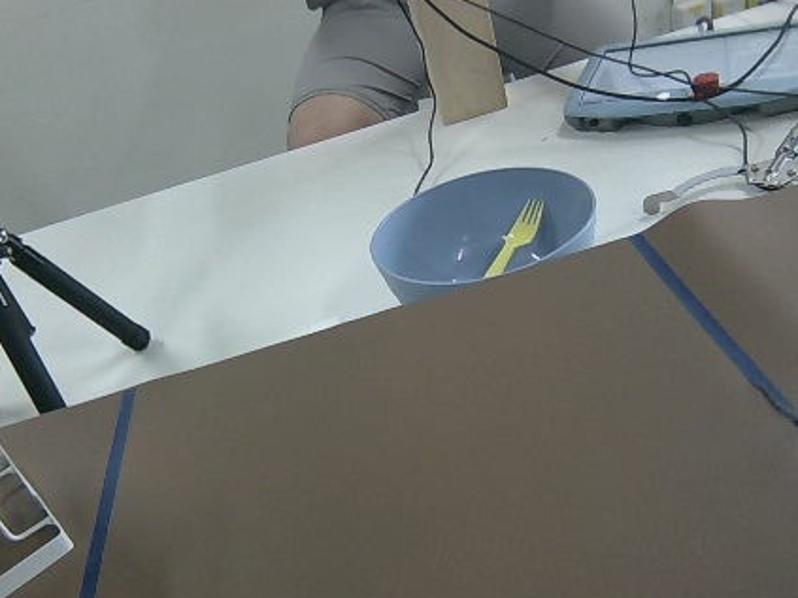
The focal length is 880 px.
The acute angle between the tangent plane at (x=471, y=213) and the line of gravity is 40 degrees.
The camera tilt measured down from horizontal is 31 degrees.
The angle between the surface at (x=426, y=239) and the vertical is 32 degrees.
